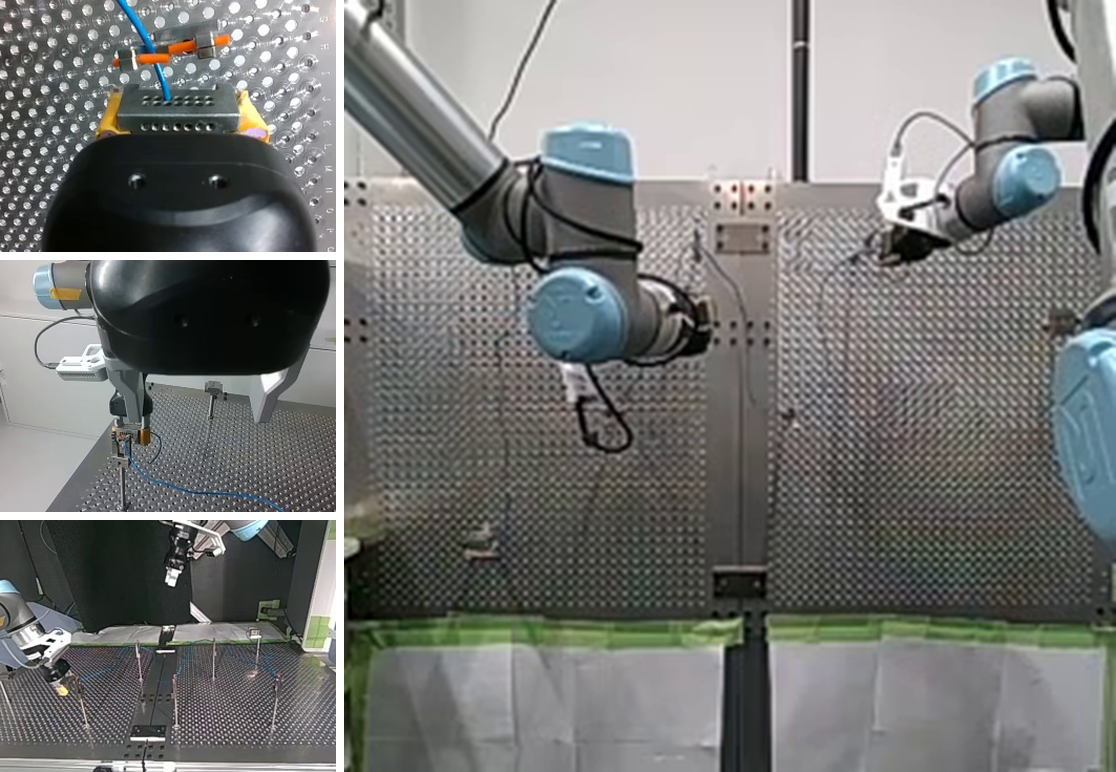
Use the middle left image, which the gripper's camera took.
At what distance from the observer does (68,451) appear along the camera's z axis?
179.9cm

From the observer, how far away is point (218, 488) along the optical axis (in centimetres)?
64.6

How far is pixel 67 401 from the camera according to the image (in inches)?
71.43

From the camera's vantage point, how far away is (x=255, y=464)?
0.72 meters

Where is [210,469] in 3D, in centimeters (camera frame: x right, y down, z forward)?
(9.3, 18.3, 69.5)

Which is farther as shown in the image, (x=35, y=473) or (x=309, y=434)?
(x=35, y=473)

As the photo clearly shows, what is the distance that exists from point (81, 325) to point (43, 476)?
783mm

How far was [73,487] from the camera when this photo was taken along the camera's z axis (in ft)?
2.09

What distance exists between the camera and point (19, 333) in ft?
5.47

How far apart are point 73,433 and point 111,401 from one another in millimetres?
1481

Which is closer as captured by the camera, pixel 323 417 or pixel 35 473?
pixel 323 417

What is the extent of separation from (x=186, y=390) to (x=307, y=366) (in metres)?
0.65

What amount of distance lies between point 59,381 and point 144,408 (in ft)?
4.45

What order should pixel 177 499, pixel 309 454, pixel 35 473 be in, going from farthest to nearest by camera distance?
pixel 35 473
pixel 309 454
pixel 177 499

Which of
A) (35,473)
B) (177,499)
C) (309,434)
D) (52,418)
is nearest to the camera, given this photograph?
(177,499)

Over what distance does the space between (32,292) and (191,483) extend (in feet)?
5.08

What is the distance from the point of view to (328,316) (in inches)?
56.89

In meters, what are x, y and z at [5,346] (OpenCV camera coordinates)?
(-0.864, -0.209, 1.726)

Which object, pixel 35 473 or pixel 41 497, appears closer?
pixel 41 497

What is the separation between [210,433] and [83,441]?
1255mm

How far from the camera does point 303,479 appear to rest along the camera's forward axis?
0.68 metres

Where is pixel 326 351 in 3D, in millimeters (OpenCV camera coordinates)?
(652, -141, 1317)

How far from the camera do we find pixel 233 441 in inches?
31.03
